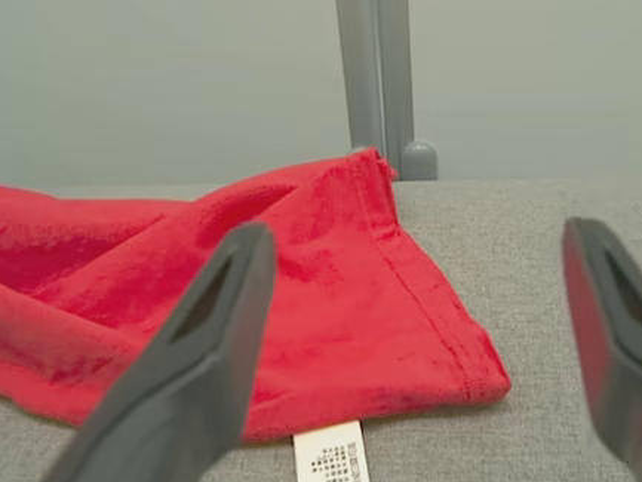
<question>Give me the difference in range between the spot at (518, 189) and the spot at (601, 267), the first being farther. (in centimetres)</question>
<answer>The spot at (518, 189) is farther by 35.7 centimetres.</answer>
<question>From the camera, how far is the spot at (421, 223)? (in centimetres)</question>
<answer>42.2 centimetres.</answer>
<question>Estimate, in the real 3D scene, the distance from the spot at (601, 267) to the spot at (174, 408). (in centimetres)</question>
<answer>My estimate is 5.8 centimetres.</answer>
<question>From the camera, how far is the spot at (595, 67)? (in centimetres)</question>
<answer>About 66.7 centimetres from the camera.</answer>
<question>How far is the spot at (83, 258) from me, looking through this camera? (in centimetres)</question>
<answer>Maybe 37.8 centimetres.</answer>
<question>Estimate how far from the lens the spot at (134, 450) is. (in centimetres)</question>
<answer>About 7.7 centimetres from the camera.</answer>
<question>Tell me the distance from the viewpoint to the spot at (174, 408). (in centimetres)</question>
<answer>Maybe 8.2 centimetres.</answer>
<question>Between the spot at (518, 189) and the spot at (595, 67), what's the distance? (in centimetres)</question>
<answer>Just about 28.6 centimetres.</answer>
